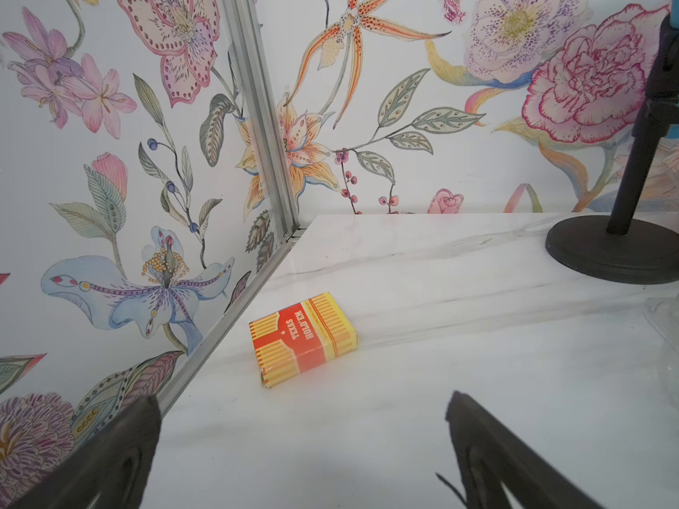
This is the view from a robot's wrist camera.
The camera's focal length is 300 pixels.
Operator: Figure out the distance from the fingertips to the black stand seen at (643, 255).
a. 15 inches
b. 21 inches
Robot: a.
